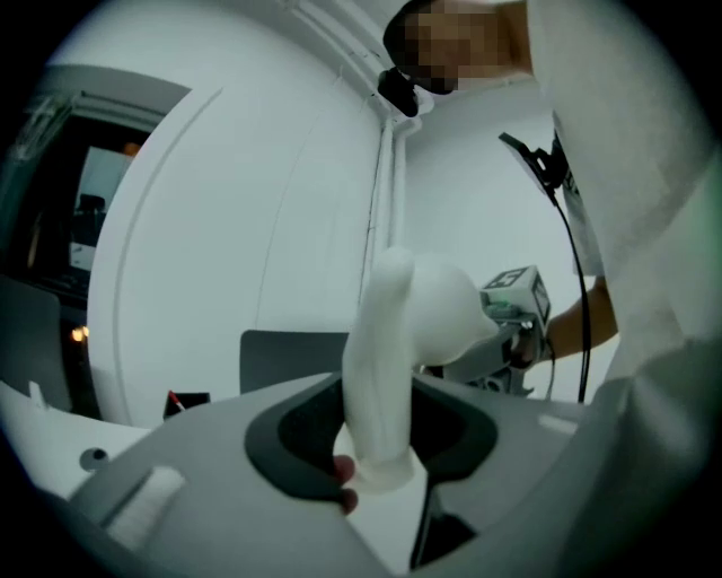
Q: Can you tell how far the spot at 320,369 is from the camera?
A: Around 42.1 centimeters
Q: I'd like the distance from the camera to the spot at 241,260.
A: Around 48.7 centimeters
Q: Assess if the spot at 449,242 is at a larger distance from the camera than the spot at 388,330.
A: Yes
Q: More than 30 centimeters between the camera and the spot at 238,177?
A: Yes
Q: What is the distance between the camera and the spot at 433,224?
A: Around 98.8 centimeters
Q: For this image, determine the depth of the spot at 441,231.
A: Around 95.1 centimeters
